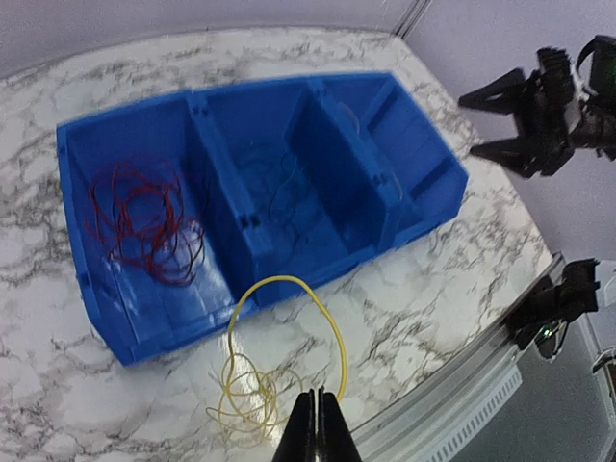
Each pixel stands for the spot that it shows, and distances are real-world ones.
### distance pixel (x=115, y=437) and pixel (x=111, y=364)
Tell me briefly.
About 80 mm apart.

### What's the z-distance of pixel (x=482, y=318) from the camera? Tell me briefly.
Approximately 457 mm.

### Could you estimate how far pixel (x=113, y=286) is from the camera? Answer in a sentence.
It's roughly 282 mm from the lens.

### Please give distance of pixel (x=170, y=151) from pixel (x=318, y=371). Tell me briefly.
approx 314 mm

